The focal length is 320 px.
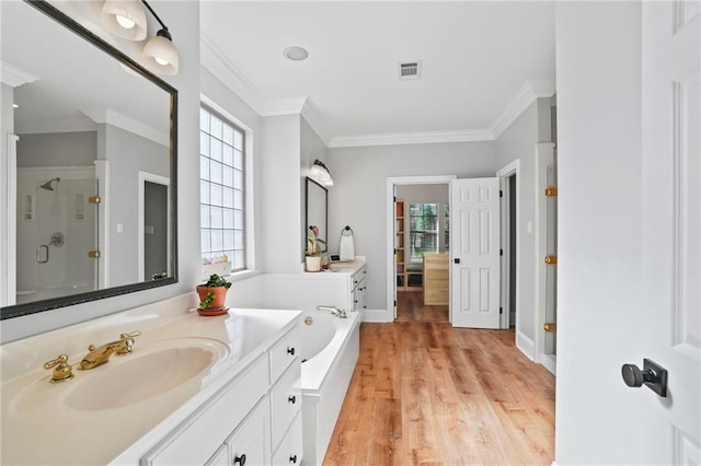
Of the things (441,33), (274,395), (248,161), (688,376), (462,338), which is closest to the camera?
(688,376)

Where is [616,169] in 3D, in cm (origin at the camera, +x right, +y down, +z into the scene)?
(92, -22, 112)

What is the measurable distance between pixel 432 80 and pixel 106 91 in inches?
98.3

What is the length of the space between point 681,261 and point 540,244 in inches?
103

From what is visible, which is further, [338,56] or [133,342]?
[338,56]

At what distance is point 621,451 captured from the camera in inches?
43.5

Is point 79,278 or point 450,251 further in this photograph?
point 450,251

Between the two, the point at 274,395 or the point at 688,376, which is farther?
the point at 274,395

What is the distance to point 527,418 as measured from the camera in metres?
2.14

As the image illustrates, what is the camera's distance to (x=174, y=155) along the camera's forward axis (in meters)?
1.48

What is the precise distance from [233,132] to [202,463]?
9.10ft

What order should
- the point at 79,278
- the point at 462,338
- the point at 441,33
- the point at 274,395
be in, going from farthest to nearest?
the point at 462,338, the point at 441,33, the point at 274,395, the point at 79,278

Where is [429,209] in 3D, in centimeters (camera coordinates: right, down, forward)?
(179, -53, 731)

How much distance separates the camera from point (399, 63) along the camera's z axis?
260cm

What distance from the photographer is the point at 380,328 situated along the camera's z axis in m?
4.24

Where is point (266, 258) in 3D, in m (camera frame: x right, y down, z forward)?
(-0.88, 0.27, 3.38)

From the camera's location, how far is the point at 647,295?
74cm

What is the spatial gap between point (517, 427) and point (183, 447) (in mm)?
2088

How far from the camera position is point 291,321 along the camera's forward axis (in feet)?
4.57

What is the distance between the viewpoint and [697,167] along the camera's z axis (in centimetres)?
61

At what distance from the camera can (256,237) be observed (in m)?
3.26

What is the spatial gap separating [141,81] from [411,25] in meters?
1.65

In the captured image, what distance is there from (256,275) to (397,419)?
182 centimetres
